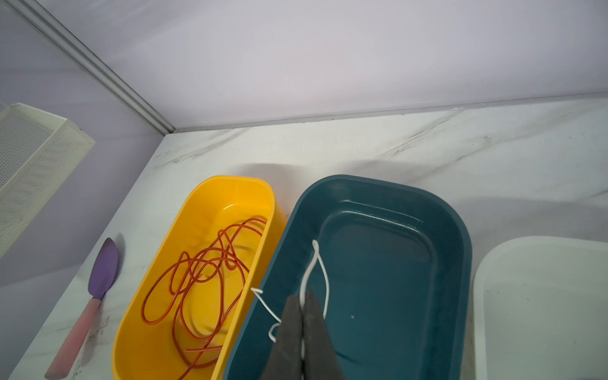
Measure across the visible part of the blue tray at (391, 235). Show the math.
Actual size ≈ 16.9 cm
Opposite edges: (268, 269), (468, 290)
Size in pixels = √((468 − 268)² + (290 − 269)²) = 201 px
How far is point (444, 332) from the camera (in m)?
0.169
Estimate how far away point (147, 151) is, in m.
0.607
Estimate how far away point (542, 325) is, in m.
0.175
